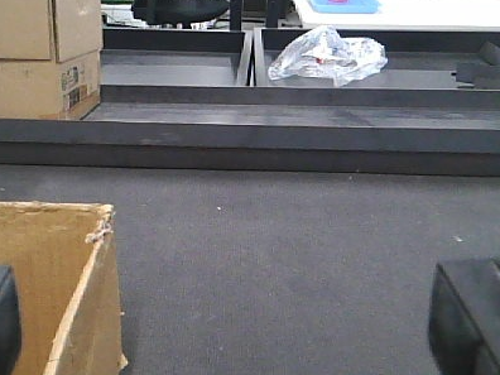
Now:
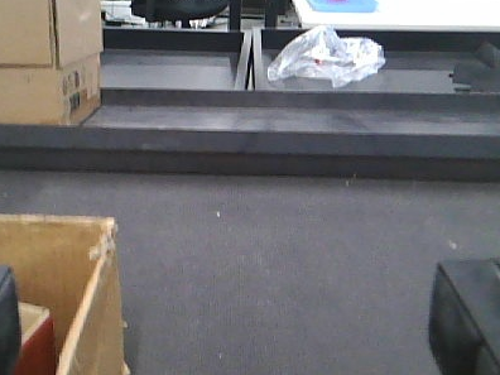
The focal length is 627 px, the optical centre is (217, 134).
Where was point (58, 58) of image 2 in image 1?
[57, 52]
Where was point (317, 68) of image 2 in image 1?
[319, 68]
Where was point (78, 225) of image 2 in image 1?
[75, 210]
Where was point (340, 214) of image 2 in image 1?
[343, 208]
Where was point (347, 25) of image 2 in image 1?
[349, 26]
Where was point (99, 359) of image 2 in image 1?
[95, 345]
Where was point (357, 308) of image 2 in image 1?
[361, 301]
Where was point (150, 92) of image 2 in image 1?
[151, 88]
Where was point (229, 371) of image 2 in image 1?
[230, 364]
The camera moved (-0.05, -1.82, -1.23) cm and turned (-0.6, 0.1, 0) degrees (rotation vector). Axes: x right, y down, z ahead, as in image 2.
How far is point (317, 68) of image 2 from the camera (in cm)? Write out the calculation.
In image 1: (319, 68)
Lens distortion: small
Without the rotation = (319, 68) rotated by (0.6, -0.1, 0) degrees = (318, 61)
Parallax in y = 61 - 68 = -7 px, too small to triangulate
Depth by eye ≈ 153.1 cm
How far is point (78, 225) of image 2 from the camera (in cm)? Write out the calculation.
In image 1: (75, 210)
Lens distortion: small
Without the rotation = (75, 210) rotated by (0.6, -0.1, 0) degrees = (74, 203)
Parallax in y = 203 - 225 = -22 px
Pixels from centre = 203 - 134 = 69 px
Depth = (focal length × move down - pixels from centre × move ahead) / parallax = (627 × (-1.82) - 69 × (-1.23)) / (-22) = (-1141.14 - (-84.87)) / (-22) = -1056.27 / (-22) = 48.0 cm
